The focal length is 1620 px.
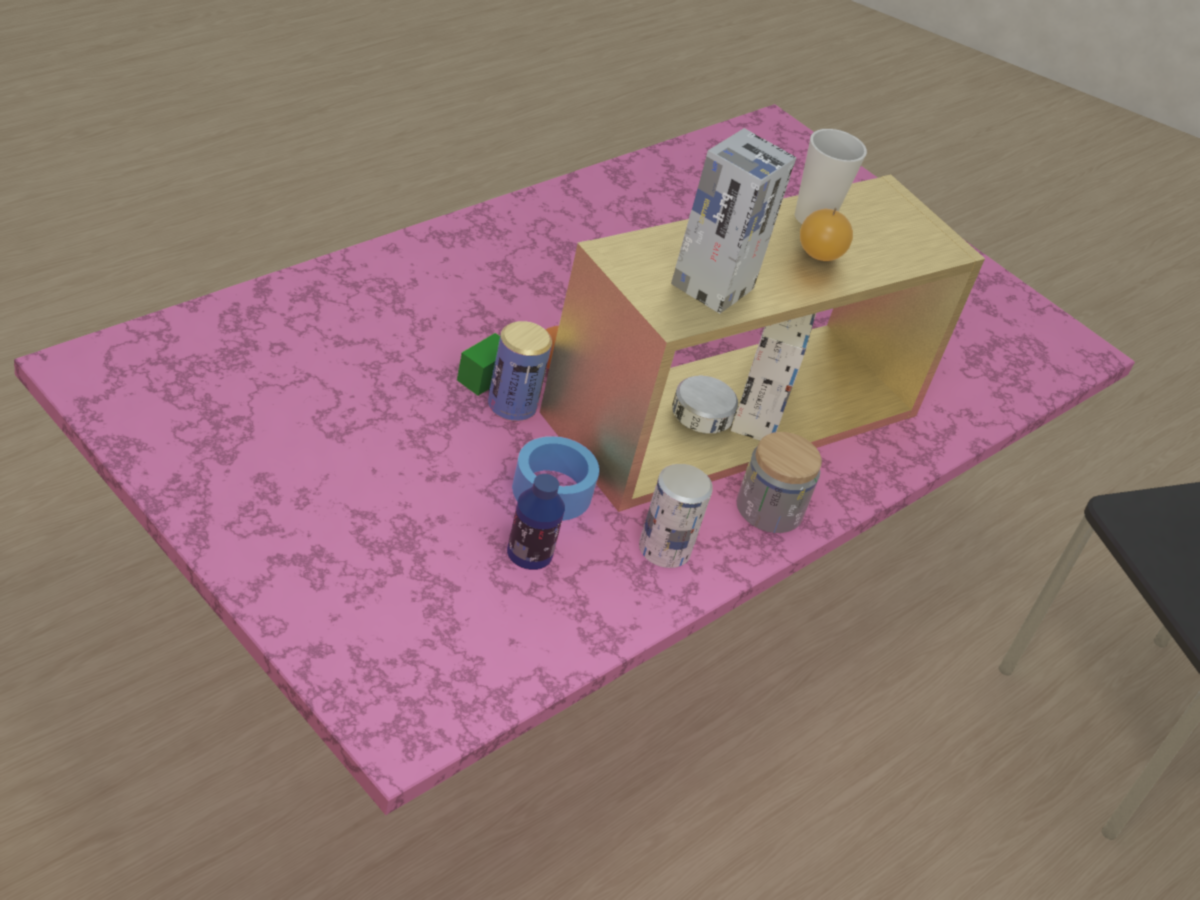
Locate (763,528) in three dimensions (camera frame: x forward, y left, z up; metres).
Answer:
(2.060, -0.207, -0.100)

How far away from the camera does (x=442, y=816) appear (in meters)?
2.686

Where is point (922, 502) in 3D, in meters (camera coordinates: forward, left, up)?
(3.489, -0.693, -0.113)

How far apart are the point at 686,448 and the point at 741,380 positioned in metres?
0.178

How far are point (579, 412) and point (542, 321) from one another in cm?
27.2

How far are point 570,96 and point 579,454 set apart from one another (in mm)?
2576

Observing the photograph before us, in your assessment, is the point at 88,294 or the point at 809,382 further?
the point at 88,294

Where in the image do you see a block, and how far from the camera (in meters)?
(478, 365), 2.123 meters

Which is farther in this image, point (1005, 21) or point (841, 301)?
point (1005, 21)

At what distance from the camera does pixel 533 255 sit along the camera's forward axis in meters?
2.404

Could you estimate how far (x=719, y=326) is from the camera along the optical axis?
1.899 m

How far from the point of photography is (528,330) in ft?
6.816

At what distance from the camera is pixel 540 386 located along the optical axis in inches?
82.94

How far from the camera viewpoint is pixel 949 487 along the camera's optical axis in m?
3.543

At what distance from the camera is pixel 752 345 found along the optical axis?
234.7cm

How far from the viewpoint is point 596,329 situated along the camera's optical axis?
1.979m

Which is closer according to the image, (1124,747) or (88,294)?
(1124,747)

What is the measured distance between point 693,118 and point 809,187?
2486mm
